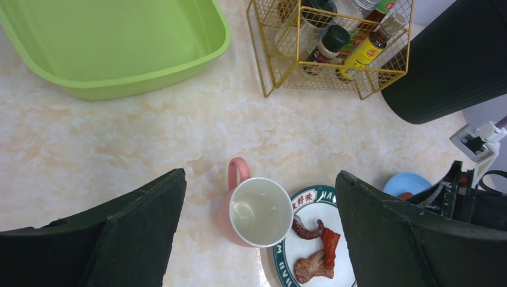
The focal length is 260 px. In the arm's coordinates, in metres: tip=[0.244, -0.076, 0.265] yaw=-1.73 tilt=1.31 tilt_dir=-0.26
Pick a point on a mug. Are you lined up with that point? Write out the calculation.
Mug: pixel (256, 215)
Where the gripper would land if it went straight down: (191, 225)
Offset right in the image: about 0.087 m
Offset up in the image: about 0.016 m
Image right, in the arm's axes = (cos(yaw), sin(yaw)) = (cos(-1.73), sin(-1.73)) = (-0.159, -0.987)
Image up, in the arm's axes = (-sin(yaw), cos(yaw)) = (0.987, -0.159)
Move = offset right * image right + offset up * image up = 0.087 * (-0.159, -0.987) + 0.016 * (0.987, -0.159) = (0.002, -0.088) m
Target = tip + move = (0.244, -0.076) + (0.002, -0.088) = (0.246, -0.164) m
Length of the move = sqrt(0.002^2 + (-0.088)^2) = 0.088 m
Lined up (within 0.02 m)? 0.088 >= 0.02, so no
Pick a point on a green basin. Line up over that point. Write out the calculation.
Green basin: pixel (113, 49)
Where the gripper would land if it went straight down: (191, 225)
Offset right in the image: about -0.155 m
Offset up in the image: about 0.261 m
Image right, in the arm's axes = (cos(yaw), sin(yaw)) = (cos(-1.73), sin(-1.73)) = (-0.159, -0.987)
Image up, in the arm's axes = (-sin(yaw), cos(yaw)) = (0.987, -0.159)
Move = offset right * image right + offset up * image up = -0.155 * (-0.159, -0.987) + 0.261 * (0.987, -0.159) = (0.282, 0.111) m
Target = tip + move = (0.244, -0.076) + (0.282, 0.111) = (0.526, 0.035) m
Length of the move = sqrt(0.282^2 + 0.111^2) = 0.303 m
Already lined up (within 0.02 m)? 0.303 >= 0.02, so no
